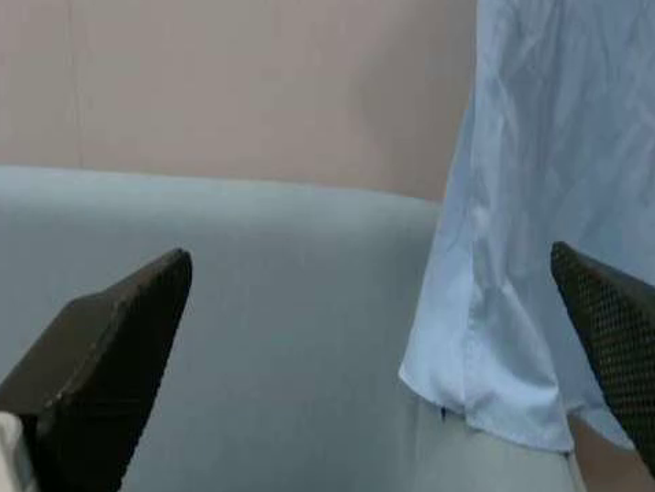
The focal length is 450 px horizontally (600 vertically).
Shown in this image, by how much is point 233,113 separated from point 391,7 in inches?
10.78

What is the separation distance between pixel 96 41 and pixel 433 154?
555 millimetres

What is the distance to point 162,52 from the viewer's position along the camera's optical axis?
2.346ft

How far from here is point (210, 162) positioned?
735 millimetres

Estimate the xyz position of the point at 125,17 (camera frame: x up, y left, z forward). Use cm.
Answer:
(27.0, 31.8, 70.9)

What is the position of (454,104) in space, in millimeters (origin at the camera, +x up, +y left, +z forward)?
(164, -197, 692)

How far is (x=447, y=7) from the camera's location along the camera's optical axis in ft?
2.21

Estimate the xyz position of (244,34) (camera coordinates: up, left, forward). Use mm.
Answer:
(246, 129, 700)

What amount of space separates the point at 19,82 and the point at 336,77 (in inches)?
20.38

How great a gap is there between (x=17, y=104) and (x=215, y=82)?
1.100 ft

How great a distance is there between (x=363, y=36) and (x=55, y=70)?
0.50 metres

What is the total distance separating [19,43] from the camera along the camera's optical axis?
2.365 ft

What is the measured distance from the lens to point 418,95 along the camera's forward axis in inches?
27.36

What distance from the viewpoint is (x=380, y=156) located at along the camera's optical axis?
2.339ft

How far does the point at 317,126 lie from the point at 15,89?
0.50 metres

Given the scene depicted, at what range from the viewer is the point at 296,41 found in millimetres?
695

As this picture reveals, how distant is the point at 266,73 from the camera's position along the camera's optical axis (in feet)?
2.32

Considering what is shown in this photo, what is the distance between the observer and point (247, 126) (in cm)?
72.1
